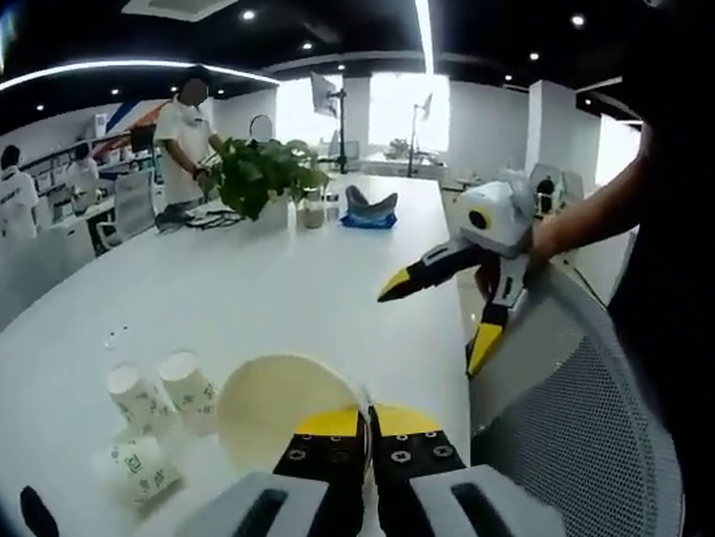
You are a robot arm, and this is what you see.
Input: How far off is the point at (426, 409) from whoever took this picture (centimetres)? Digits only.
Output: 28.9
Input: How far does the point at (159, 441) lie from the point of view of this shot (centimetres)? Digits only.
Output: 21.5
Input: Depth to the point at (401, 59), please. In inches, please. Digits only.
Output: 169.9
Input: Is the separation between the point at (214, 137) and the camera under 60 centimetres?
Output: no
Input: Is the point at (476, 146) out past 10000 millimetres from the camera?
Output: no
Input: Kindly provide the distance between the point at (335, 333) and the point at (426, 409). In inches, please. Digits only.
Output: 7.4
